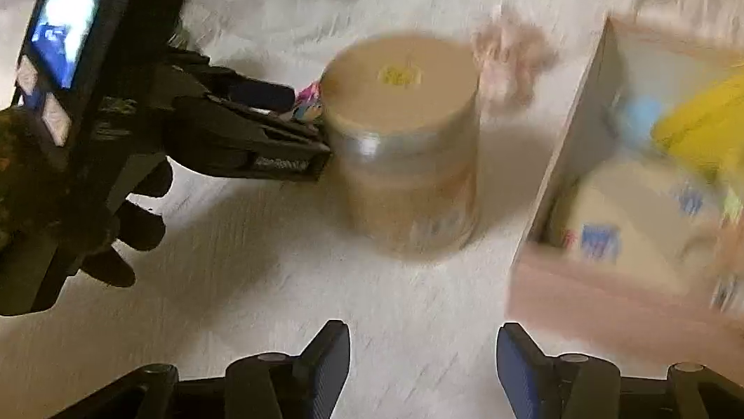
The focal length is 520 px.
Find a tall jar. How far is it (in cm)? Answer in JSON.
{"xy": [406, 150], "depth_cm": 22.5}
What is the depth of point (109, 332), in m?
0.27
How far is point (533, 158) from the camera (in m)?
0.33
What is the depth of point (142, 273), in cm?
29.3
